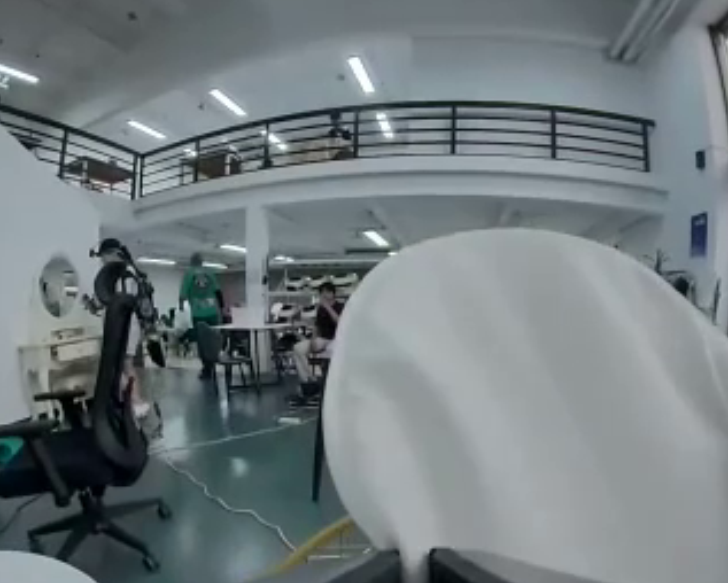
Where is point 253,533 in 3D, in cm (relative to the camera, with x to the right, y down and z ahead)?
(-49.0, 96.0, 117.6)

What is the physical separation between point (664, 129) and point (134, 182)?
7.250m

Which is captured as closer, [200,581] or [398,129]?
[200,581]

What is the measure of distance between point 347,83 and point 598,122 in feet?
14.291

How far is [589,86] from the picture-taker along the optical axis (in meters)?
3.962

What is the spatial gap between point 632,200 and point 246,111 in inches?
273.31

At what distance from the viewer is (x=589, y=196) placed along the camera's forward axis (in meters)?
3.627

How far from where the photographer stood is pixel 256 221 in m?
4.596

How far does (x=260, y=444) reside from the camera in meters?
2.157

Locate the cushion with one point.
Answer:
[602,407]

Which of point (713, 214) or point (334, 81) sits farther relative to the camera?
point (334, 81)

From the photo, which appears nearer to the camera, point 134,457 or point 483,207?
point 134,457

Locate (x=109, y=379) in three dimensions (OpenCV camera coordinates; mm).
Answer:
(-900, 257, 1071)

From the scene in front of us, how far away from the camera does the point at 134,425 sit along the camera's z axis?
45.35 inches

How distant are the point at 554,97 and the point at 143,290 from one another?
5.000 meters

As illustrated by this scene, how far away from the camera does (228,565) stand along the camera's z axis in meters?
0.972

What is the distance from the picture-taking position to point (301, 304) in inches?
184.39

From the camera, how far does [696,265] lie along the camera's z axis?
271.5 cm
